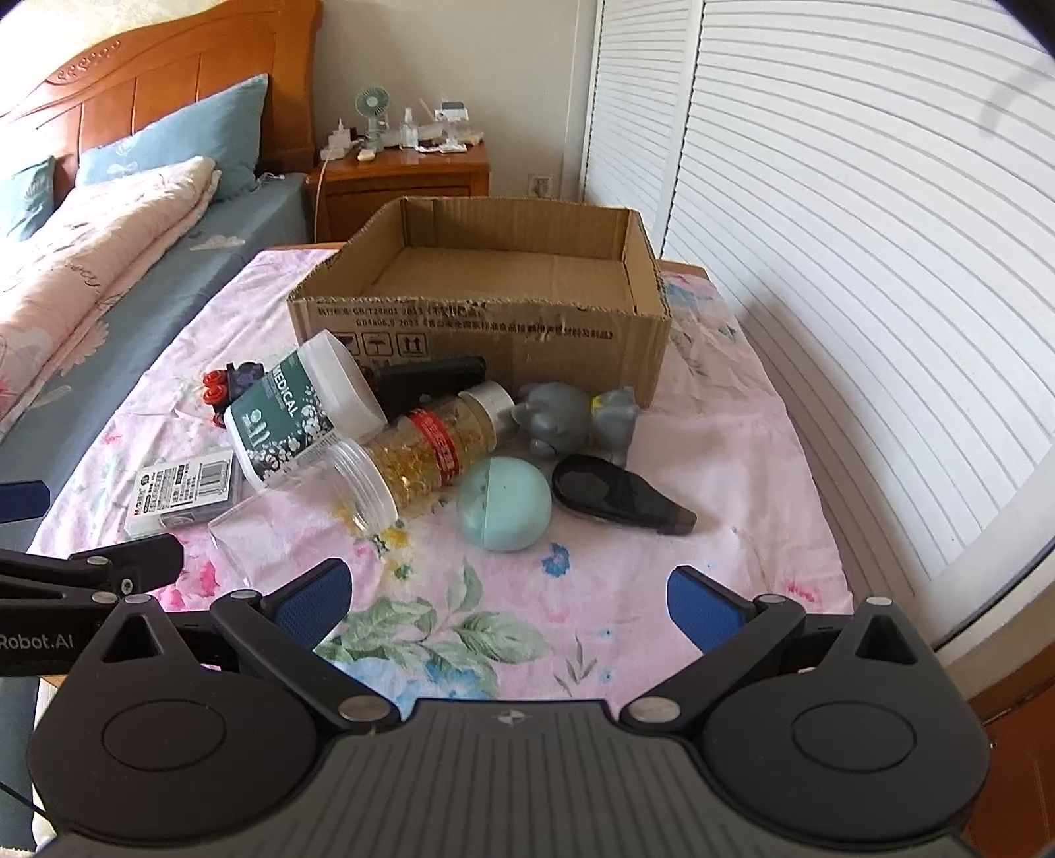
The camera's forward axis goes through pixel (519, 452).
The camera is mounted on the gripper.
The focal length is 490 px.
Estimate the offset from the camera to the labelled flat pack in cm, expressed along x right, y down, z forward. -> (-21.2, 2.6, 26.3)
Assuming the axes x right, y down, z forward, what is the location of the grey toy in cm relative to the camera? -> (3.7, -1.6, 28.1)
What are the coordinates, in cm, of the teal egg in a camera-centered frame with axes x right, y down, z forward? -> (-0.2, 2.8, 25.4)
